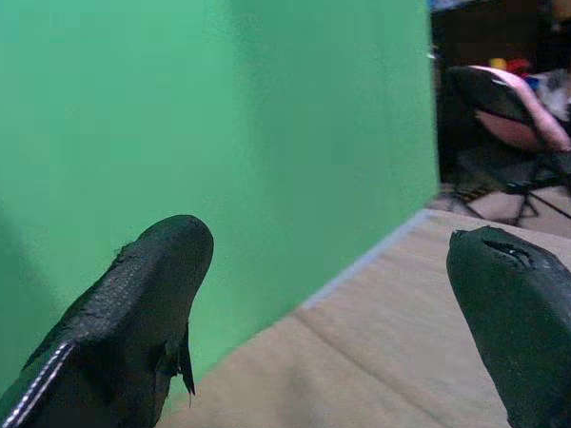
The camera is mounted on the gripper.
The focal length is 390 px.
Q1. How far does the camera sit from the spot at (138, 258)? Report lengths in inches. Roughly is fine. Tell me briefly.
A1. Relative to the camera, the spot at (138, 258) sits at a depth of 3 in.

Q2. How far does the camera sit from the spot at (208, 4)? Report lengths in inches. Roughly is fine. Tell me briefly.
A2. Relative to the camera, the spot at (208, 4) sits at a depth of 10 in.

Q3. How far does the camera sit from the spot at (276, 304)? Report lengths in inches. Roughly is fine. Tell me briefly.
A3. Relative to the camera, the spot at (276, 304) sits at a depth of 14 in.

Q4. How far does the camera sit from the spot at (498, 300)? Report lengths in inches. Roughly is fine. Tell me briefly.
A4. Relative to the camera, the spot at (498, 300) sits at a depth of 3 in.

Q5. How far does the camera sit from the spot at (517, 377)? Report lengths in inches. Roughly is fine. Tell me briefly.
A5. Relative to the camera, the spot at (517, 377) sits at a depth of 3 in.

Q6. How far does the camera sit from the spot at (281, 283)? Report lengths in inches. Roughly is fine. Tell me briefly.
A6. Relative to the camera, the spot at (281, 283) sits at a depth of 14 in.

